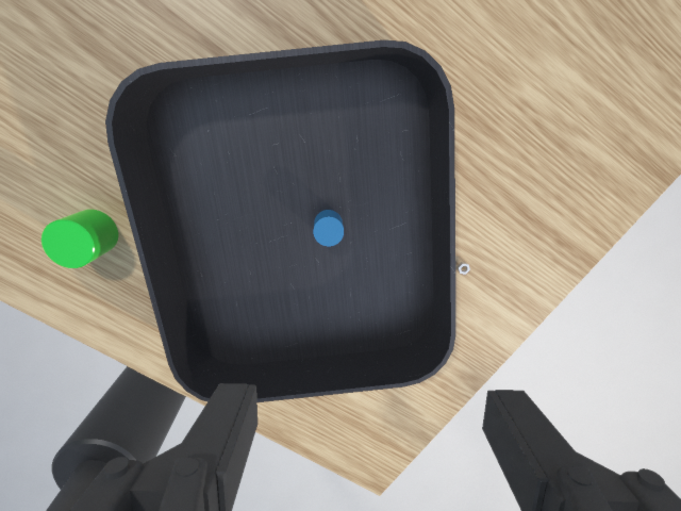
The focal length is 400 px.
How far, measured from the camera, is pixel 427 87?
12.13 inches

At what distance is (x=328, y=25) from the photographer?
306 millimetres

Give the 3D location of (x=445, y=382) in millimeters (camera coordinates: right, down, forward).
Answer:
(108, 131, 413)

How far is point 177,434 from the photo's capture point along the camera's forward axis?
1.342 m

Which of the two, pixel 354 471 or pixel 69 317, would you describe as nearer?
pixel 69 317

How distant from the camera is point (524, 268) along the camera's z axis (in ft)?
1.234

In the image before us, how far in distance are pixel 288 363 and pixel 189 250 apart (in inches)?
5.55

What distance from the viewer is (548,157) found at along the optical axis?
344 mm

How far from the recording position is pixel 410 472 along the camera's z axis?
1432 millimetres

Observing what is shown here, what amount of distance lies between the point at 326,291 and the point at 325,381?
81 mm

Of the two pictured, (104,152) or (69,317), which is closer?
(104,152)

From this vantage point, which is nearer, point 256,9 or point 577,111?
point 256,9

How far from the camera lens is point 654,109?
0.335 metres

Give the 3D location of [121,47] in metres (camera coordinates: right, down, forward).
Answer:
(-0.167, -0.159, 0.305)

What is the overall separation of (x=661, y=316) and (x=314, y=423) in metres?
1.347

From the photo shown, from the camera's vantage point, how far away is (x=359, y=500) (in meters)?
1.466

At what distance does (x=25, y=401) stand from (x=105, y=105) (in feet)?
4.571

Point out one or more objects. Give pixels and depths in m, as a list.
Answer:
- bin [258,197]: 0.342 m
- nut [465,270]: 0.371 m
- cylinder [328,228]: 0.325 m
